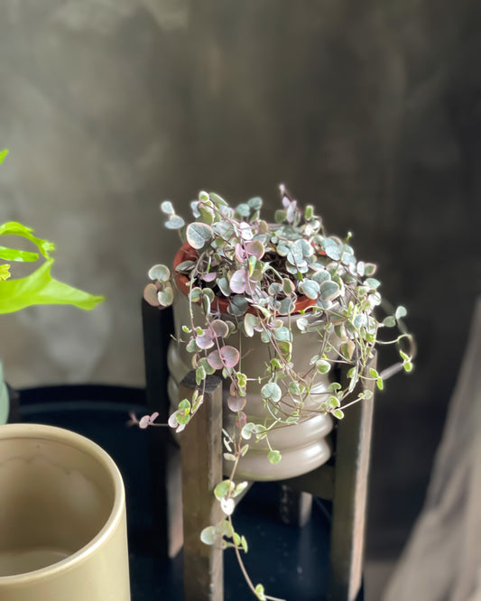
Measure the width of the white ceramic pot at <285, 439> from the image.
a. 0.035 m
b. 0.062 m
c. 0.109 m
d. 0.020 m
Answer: c
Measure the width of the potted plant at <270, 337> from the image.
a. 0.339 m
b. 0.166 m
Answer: b
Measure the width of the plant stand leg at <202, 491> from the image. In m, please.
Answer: 0.022 m
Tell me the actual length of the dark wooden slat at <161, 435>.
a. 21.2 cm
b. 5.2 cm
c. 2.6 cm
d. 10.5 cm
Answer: a
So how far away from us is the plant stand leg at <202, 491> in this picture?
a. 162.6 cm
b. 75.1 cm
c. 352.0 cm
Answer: b
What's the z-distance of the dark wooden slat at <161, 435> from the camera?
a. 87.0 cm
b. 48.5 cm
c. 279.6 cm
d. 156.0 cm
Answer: a
